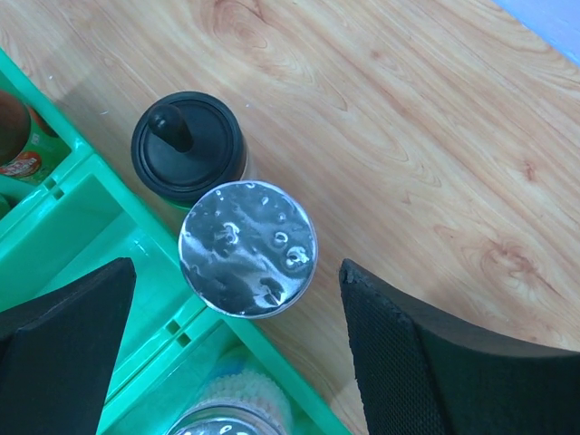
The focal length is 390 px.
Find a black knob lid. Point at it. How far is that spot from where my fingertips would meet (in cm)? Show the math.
Where the fingertips would meet: at (232, 266), depth: about 14.9 cm
Black knob lid: at (168, 126), depth: about 17.4 cm
Forward = object depth - fingertip depth = 17.4 - 14.9 = 2.5 cm
Right of the fingertips: about -3.0 cm
Down from the fingertips: about -5.9 cm
Distance = sqrt(forward^2 + right^2 + down^2) = sqrt(2.5^2 + (-3.0)^2 + (-5.9)^2) = 7.1 cm
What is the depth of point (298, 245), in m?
0.157
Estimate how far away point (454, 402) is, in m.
0.062
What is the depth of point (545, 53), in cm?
30.5
